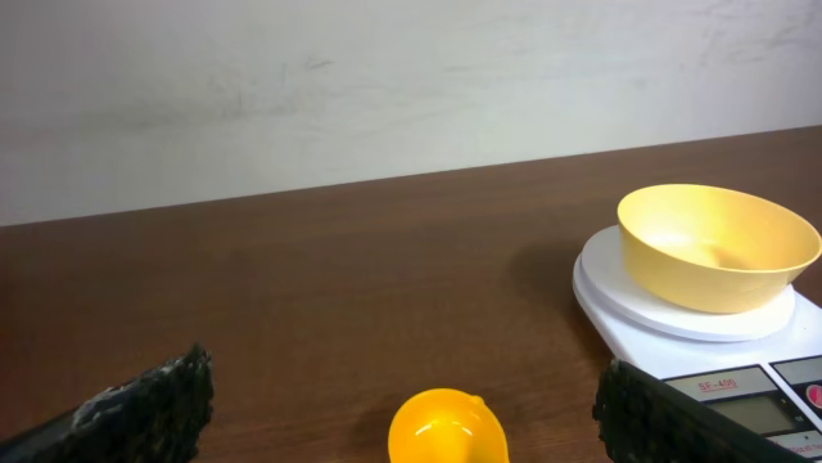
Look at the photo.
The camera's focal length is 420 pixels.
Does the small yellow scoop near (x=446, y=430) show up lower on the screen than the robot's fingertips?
Yes.

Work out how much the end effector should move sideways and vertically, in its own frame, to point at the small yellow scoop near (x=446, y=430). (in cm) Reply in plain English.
To line the gripper up with the small yellow scoop near (x=446, y=430) in its own frame, it should move 2.1 centimetres right and 13.7 centimetres down.

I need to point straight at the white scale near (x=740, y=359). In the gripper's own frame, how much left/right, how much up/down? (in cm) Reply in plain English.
To center the white scale near (x=740, y=359) on the tool axis, the gripper moves 21.1 centimetres right and 11.7 centimetres down.

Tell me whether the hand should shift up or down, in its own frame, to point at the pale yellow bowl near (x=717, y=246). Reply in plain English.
To aim directly at the pale yellow bowl near (x=717, y=246), the end effector must shift, in its own frame, down.

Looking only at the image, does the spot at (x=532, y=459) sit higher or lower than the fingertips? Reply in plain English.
The spot at (x=532, y=459) is lower in the image.

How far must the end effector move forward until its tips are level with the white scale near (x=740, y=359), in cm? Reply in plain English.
Counting only the direction the gripper points, the white scale near (x=740, y=359) is ahead of the jaw tips by 13.1 centimetres.

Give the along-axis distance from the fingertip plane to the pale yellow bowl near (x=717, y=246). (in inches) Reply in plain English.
The gripper's remaining advance to be level with the pale yellow bowl near (x=717, y=246) is 8.8 inches.

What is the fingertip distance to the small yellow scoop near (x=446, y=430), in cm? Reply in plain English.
The distance from the fingertips to the small yellow scoop near (x=446, y=430) is 16.9 centimetres.

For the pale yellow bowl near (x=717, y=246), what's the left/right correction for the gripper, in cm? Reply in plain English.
The lateral shift required before the jaws line up with the pale yellow bowl near (x=717, y=246) is 24.5 centimetres right.

